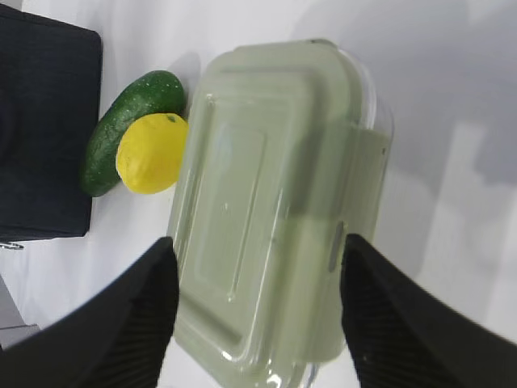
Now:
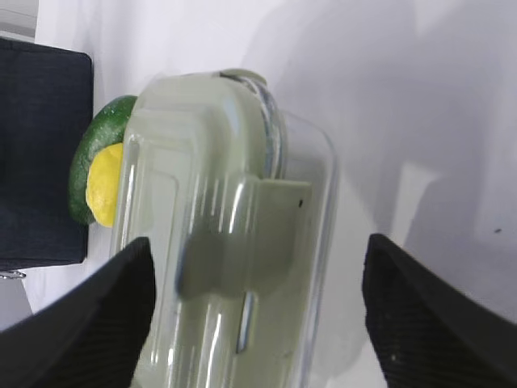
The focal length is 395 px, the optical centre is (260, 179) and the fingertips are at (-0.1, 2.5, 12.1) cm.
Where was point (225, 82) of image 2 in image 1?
[323, 47]
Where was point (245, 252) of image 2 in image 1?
[343, 186]
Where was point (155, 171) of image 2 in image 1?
[236, 127]
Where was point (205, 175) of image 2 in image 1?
[305, 125]
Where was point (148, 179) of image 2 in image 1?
[226, 134]
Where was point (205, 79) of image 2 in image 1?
[300, 46]
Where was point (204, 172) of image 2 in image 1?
[304, 122]
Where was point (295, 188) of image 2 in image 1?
[381, 137]
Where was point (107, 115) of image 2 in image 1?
[141, 88]
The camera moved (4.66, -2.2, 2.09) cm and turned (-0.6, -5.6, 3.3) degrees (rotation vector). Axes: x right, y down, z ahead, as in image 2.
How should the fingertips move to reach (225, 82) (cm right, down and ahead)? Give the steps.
Same point in image 1: (323, 47)
Lens distortion: small
Without the rotation = (323, 47) rotated by (0.6, 5.6, -3.3) degrees = (356, 35)
Disparity in x = 356 − 225 = 131 px
Pixels from centre = 356 − 260 = 96 px
Depth = (focal length × move right − pixels from centre × move ahead) / disparity = (395 × 4.66 − 96 × 2.09) / 131 = (1840.7 − 200.64) / 131 = 1640.06 / 131 = 12.5 cm
Right of the camera = (x − centre x) × depth / focal length = (225 − 260) × 12.5 / 395 = -1.1 cm
Down from the camera = (y − centre y) × depth / focal length = (82 − 179) × 12.5 / 395 = -3.1 cm
Offset = (right, down, depth) − fingertips = (-1.1, -3.1, 12.5) − (-0.1, 2.5, 12.1) = (-1.0, -5.6, 0.4) cm
Would the fingertips close on that exact spot? no
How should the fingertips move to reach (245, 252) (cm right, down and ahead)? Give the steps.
Same point in image 1: (343, 186)
Lens distortion: small
Without the rotation = (343, 186) rotated by (0.6, 5.6, -3.3) degrees = (384, 176)
Disparity in x = 384 − 245 = 139 px
Pixels from centre = 384 − 260 = 124 px
Depth = (focal length × move right − pixels from centre × move ahead) / disparity = (395 × 4.66 − 124 × 2.09) / 139 = (1840.7 − 259.16) / 139 = 1581.54 / 139 = 11.4 cm
Right of the camera = (x − centre x) × depth / focal length = (245 − 260) × 11.4 / 395 = -0.4 cm
Down from the camera = (y − centre y) × depth / focal length = (252 − 179) × 11.4 / 395 = 2.1 cm
Offset = (right, down, depth) − fingertips = (-0.4, 2.1, 11.4) − (-0.1, 2.5, 12.1) = (-0.3, -0.4, -0.7) cm
Would the fingertips close on that exact spot? yes
